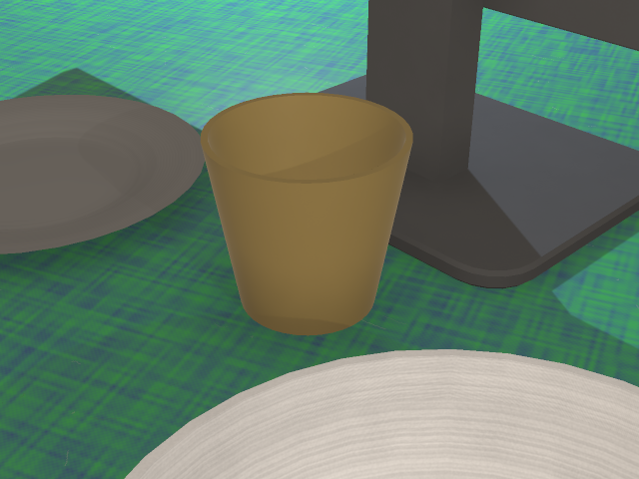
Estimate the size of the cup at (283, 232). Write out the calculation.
Actual size ≈ 10.6 cm
Endpoints: (261, 324), (317, 93)
Size in pixels = √((317 - 261)² + (324 - 93)²) = 238 px
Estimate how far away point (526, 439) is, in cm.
27.9
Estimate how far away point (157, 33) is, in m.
0.732
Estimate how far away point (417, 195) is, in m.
0.486
